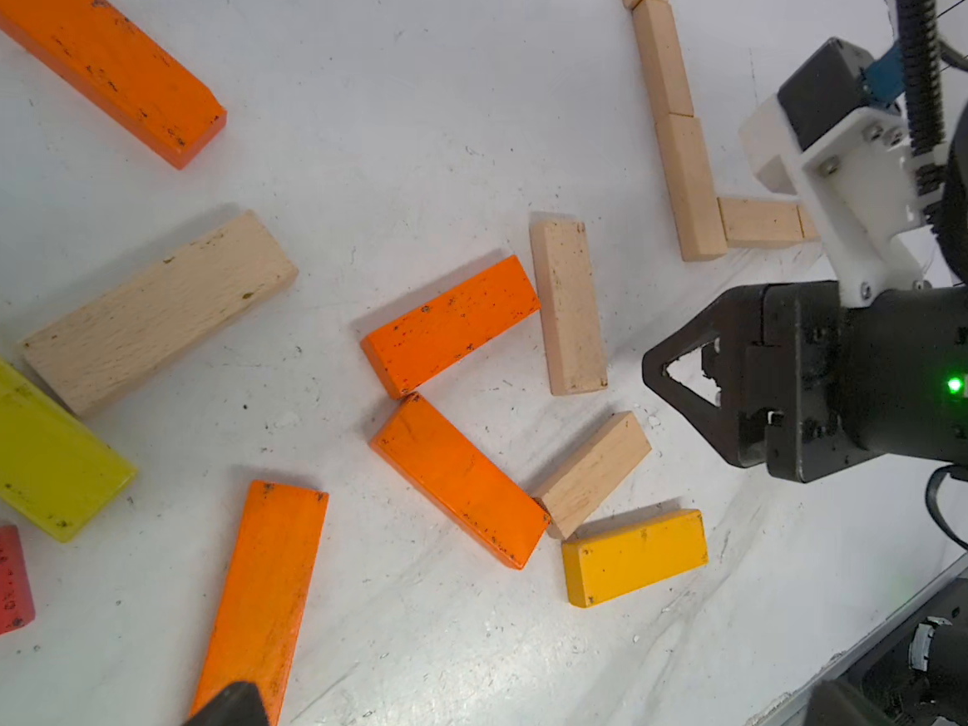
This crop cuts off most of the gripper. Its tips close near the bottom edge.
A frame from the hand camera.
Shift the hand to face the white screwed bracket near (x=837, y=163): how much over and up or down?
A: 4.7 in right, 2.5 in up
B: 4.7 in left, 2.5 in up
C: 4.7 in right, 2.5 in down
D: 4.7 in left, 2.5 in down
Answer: A
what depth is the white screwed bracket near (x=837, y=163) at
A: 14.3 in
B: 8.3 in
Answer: B
